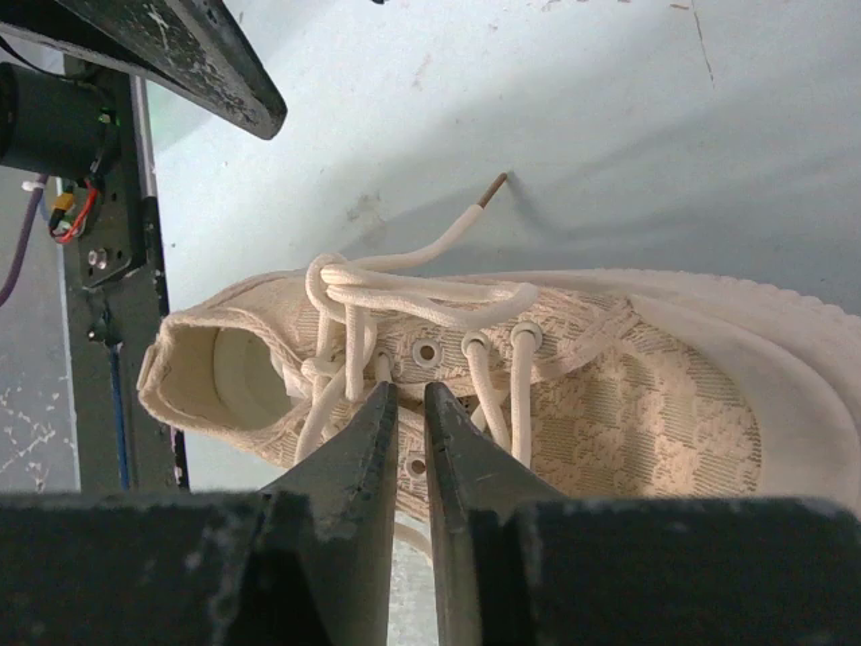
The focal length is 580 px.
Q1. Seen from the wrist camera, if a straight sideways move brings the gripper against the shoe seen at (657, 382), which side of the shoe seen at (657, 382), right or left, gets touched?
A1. left

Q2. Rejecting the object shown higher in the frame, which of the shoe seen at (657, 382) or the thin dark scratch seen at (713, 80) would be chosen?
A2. the shoe

